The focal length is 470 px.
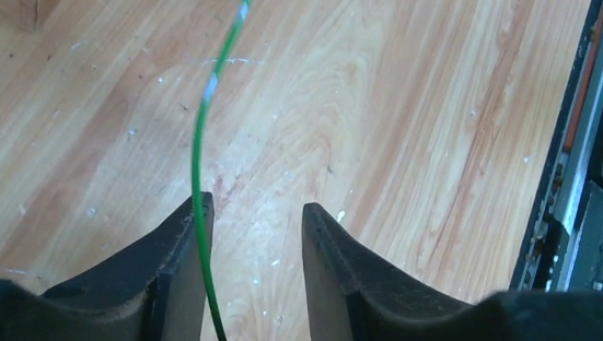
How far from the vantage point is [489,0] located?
0.351 meters

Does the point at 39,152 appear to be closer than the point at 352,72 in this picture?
Yes

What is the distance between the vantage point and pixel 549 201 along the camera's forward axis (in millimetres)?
378

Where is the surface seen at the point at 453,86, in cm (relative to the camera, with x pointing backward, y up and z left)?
(-32.1, 5.6, -10.0)

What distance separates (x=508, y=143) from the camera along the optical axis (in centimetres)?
34.3

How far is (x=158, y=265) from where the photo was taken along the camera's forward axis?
0.088m

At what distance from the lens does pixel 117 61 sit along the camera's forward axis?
0.211 meters

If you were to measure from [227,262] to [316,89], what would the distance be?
10.7cm

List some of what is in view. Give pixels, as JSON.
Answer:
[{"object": "thin green cable", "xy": [208, 91]}]

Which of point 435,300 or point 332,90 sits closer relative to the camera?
point 435,300

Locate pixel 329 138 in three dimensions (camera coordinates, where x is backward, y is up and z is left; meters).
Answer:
(-0.267, 0.018, -0.015)

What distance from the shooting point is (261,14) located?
0.253 m

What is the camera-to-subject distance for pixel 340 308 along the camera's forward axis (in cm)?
8.1

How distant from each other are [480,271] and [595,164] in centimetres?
15.1

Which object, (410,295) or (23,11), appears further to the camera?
(23,11)

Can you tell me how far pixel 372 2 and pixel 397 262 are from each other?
0.519 ft

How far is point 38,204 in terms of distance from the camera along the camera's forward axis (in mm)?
188

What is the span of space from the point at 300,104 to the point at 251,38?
0.044m
